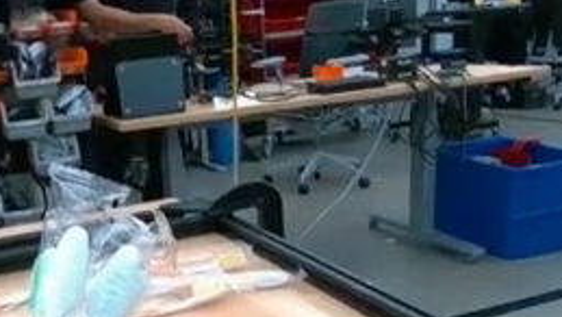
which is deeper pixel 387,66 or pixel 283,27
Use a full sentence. Measured from the camera, the farther of pixel 387,66 and pixel 283,27 is pixel 283,27.
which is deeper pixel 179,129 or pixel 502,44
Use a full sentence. Measured from the camera, the farther of pixel 179,129 and pixel 502,44 is pixel 502,44.
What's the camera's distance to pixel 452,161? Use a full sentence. The distance from the camera to pixel 452,161 is 3.1 m.
